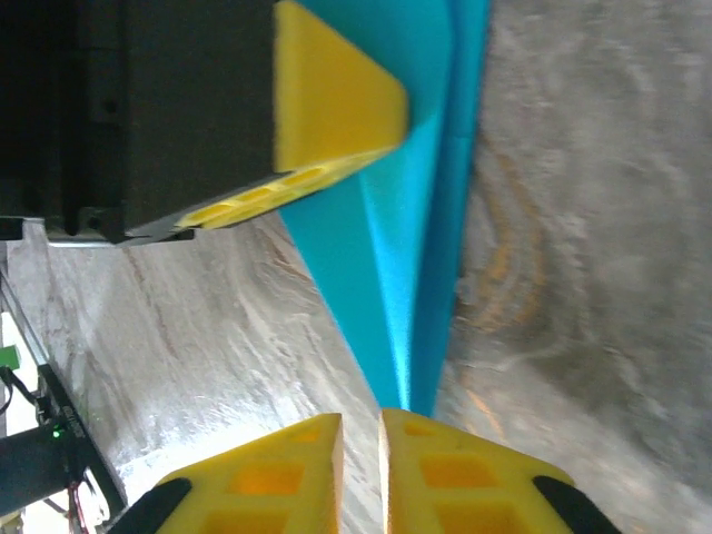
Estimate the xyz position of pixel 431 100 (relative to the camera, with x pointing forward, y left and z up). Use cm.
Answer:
(11.2, -1.9, 4.3)

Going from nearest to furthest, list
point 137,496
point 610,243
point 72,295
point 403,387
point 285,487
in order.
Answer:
point 285,487
point 610,243
point 403,387
point 137,496
point 72,295

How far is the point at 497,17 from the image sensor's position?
103 mm

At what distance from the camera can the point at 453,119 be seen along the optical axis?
11.0cm

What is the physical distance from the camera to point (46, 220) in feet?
0.317

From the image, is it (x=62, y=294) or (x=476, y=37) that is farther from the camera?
(x=62, y=294)

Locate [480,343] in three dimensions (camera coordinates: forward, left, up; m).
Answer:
(0.116, -0.033, -0.020)

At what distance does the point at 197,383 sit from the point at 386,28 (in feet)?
0.626

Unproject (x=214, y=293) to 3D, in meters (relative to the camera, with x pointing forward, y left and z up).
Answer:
(0.206, 0.068, -0.012)

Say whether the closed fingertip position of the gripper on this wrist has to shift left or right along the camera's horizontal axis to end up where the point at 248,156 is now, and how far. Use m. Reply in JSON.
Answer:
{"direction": "left", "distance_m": 0.024}

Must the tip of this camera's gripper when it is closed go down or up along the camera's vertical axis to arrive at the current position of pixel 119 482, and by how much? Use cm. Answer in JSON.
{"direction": "down", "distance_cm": 13.4}

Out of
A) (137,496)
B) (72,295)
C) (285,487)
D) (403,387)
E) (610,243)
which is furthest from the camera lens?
(72,295)

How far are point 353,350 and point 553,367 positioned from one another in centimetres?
6.3

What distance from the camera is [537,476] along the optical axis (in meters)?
0.063

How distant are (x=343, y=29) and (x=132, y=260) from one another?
0.204 meters

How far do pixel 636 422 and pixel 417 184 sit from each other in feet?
0.246

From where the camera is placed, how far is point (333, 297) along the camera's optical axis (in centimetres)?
14.7

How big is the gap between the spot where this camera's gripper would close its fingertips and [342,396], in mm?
62

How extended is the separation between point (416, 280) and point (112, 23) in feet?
0.309

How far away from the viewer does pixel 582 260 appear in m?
0.096

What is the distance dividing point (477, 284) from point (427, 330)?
0.020 m

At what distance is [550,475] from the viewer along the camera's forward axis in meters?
0.064

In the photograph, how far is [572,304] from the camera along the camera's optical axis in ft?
0.324

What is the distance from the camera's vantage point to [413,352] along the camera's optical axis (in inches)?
4.87

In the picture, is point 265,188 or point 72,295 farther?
point 72,295

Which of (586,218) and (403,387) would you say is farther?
(403,387)

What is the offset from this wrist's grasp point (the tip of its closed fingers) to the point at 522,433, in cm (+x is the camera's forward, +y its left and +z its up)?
(1.7, -4.1, -0.7)
